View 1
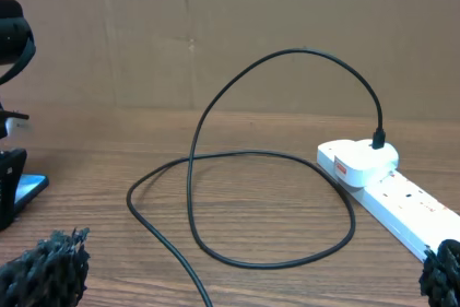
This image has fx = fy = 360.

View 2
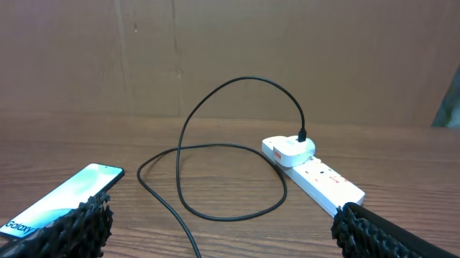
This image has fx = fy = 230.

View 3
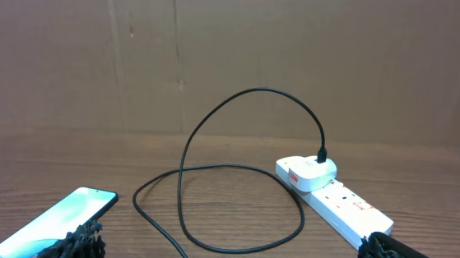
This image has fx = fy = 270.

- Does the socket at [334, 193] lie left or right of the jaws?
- Right.
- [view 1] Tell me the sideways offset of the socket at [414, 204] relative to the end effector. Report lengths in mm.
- 155 mm to the right, more or less.
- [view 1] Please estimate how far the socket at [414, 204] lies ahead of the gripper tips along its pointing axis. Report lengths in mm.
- 230 mm ahead.
